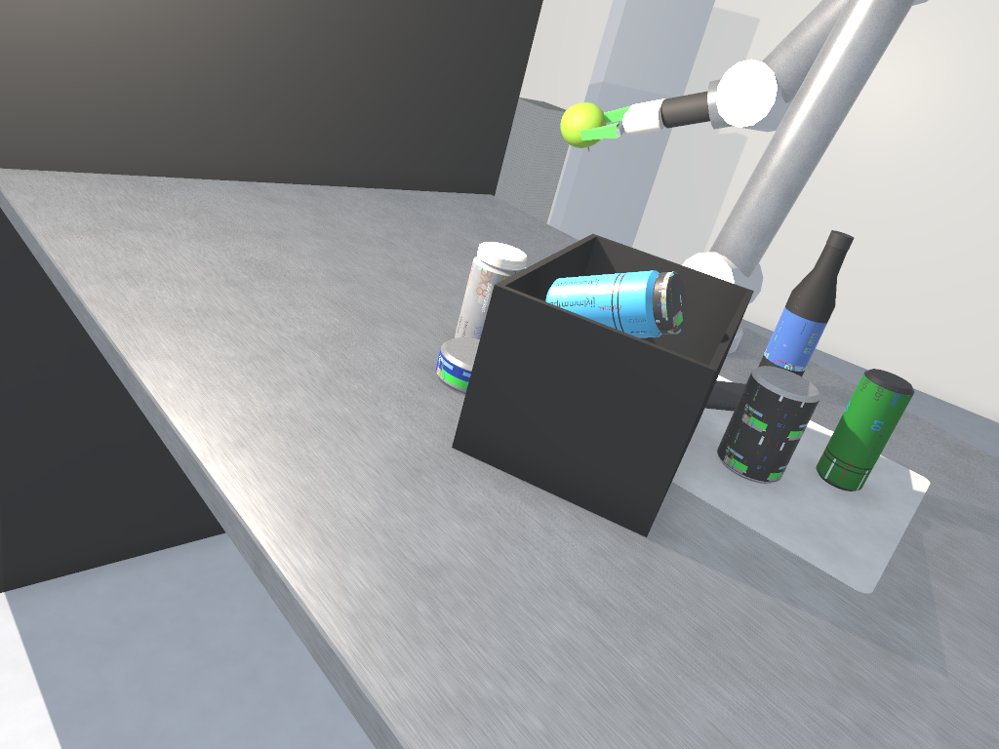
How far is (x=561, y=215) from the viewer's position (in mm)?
2984

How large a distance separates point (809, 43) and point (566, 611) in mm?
860

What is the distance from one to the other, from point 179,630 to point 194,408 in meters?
0.966

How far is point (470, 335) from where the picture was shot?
0.922 metres

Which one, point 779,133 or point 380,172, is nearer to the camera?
point 779,133

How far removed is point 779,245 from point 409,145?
3.057 meters

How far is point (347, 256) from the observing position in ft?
3.740

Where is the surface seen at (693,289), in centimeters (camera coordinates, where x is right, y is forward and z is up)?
(22.6, 88.3, 10.0)

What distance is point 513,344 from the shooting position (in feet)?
2.192

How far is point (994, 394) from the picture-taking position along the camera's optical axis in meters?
3.751

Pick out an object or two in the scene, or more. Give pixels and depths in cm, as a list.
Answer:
- can [864, 429]: 82.1 cm

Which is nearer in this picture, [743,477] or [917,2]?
[743,477]

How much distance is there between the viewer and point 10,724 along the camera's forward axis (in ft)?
3.991

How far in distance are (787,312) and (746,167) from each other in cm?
331.9

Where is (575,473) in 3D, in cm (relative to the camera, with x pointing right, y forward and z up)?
(6.8, 68.4, -9.0)

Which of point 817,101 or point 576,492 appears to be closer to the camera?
point 576,492

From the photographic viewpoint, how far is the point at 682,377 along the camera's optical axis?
617 millimetres

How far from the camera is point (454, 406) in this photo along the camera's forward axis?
0.805m
